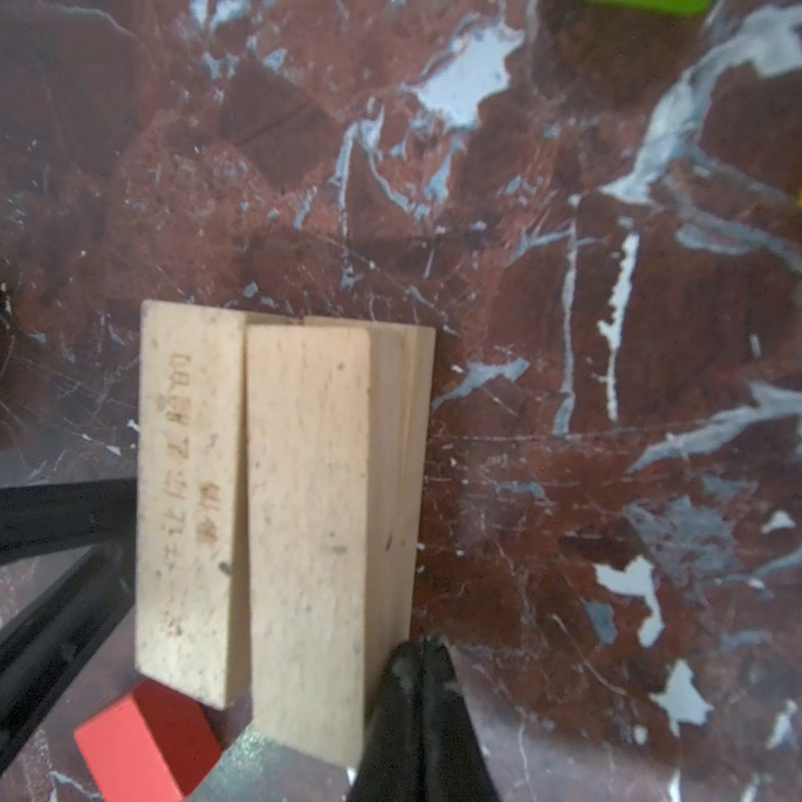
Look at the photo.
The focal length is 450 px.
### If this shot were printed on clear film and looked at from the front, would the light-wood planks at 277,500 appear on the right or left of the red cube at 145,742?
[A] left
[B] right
B

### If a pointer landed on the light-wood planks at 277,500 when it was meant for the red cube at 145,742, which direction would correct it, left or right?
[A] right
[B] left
B

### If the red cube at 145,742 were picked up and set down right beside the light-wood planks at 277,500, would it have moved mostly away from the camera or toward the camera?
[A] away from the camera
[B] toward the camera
B

